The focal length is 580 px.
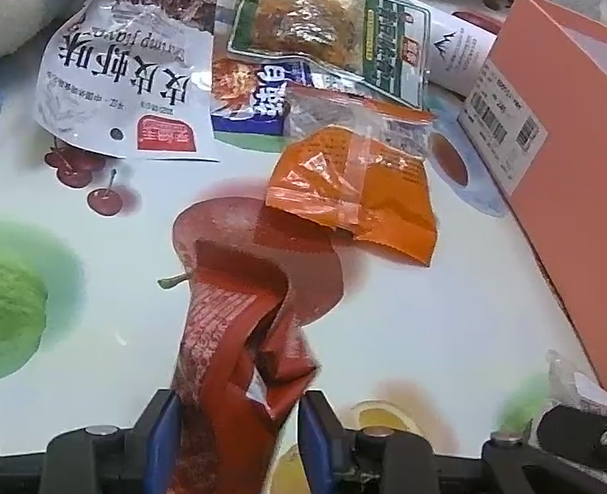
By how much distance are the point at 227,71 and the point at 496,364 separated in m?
0.24

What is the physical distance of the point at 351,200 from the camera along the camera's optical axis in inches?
11.89

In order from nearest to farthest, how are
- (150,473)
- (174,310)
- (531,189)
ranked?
(150,473) → (174,310) → (531,189)

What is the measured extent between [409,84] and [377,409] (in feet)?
0.81

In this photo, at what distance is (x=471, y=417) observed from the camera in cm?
25.1

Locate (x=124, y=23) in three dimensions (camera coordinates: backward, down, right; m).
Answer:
(-0.298, -0.126, -0.097)

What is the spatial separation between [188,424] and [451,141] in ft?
1.08

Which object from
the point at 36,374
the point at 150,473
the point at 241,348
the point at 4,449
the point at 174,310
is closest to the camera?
the point at 150,473

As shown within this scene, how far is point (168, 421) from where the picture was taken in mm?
120

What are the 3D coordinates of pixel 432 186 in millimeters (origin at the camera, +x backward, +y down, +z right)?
(-363, -38, 82)

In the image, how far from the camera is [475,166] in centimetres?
40.1

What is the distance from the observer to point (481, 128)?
40.7 centimetres

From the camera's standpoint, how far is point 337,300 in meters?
0.27

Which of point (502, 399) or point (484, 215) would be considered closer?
point (502, 399)

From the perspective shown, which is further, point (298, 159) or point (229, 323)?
point (298, 159)

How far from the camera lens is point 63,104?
0.27m

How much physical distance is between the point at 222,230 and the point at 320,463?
18.3 cm

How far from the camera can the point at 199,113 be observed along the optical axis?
1.109 feet

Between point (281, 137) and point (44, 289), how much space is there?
0.577ft

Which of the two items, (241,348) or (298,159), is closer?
(241,348)

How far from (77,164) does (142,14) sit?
95 mm

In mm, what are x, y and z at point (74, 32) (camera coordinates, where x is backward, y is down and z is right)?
(-280, -116, -120)

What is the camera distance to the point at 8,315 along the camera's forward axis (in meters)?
0.21
